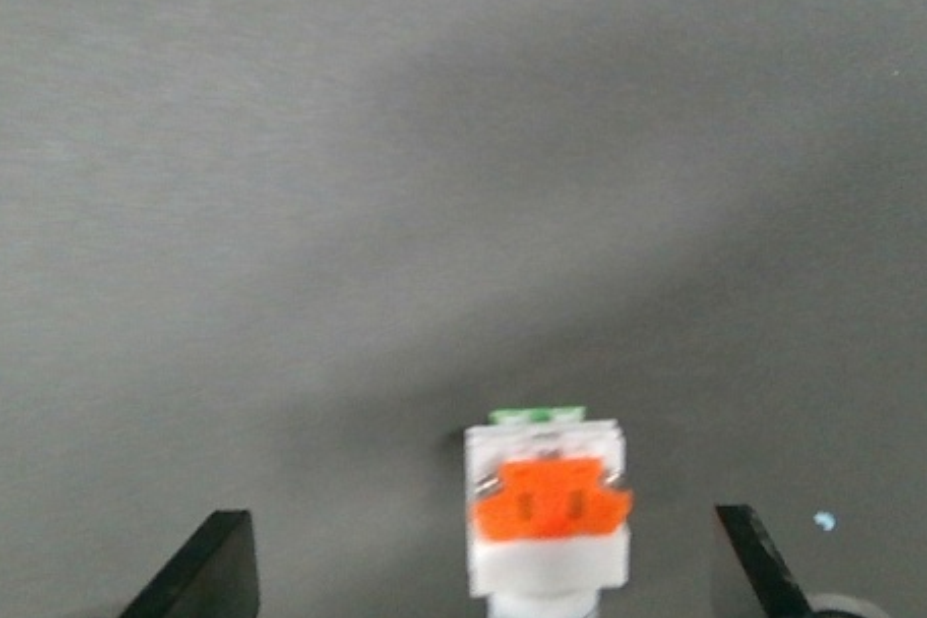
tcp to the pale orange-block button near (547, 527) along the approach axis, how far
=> 1.7 centimeters.
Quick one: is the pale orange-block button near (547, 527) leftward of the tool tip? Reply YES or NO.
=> NO.
